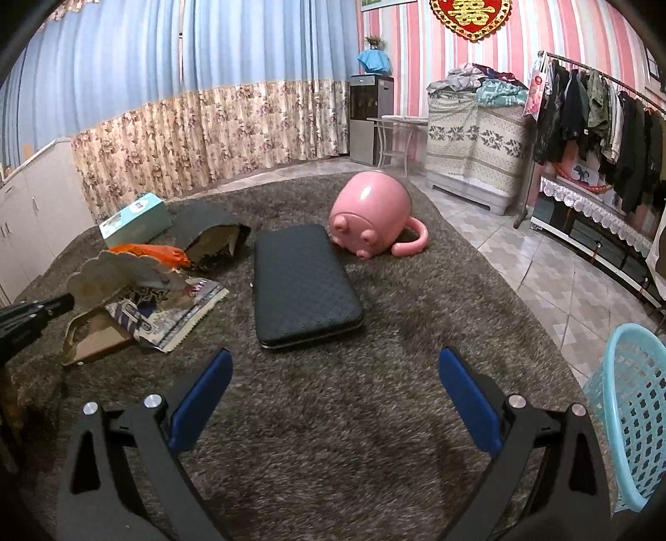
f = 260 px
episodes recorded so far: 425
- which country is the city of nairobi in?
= nairobi is in kenya.
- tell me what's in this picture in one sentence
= a gripper with blue-padded fingers reaches over a fuzzy dark surface holding a pink pig-shaped object, a black case and some packaging, in a room with curtains and a clothes rack.
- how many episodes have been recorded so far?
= 425 episodes
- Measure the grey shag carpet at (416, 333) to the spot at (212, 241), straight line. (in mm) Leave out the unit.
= 212
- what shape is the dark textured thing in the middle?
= it's a flat rectangle with rounded corners.
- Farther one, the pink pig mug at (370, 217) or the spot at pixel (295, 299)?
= pink pig mug at (370, 217)
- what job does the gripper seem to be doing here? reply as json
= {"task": "picking up or tidying items on a fuzzy dark surface", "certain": false}
